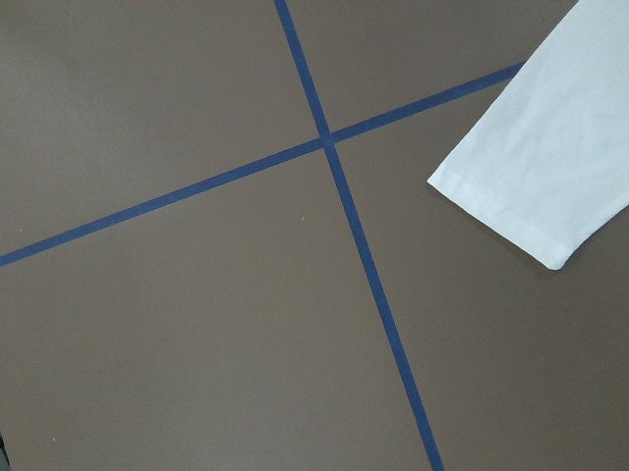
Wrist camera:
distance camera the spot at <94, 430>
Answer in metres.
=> Approx. 0.433 metres
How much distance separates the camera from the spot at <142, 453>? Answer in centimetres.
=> Approx. 42.6 centimetres
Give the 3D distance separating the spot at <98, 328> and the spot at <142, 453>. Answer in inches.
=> Approx. 4.9 inches
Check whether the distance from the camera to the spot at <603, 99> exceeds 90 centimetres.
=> No
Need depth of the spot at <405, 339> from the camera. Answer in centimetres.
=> Approx. 39.4 centimetres
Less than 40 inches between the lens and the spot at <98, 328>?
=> Yes
